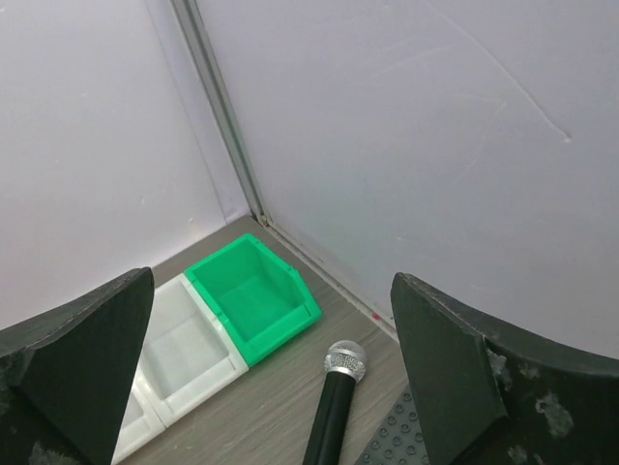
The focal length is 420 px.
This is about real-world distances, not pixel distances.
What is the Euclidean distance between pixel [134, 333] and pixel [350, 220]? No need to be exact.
447 millimetres

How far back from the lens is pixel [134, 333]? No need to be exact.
129 millimetres

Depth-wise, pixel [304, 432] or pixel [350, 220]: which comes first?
pixel [304, 432]

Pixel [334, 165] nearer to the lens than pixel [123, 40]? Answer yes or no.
yes

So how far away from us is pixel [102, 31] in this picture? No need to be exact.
610 millimetres

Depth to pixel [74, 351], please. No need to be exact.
90 millimetres

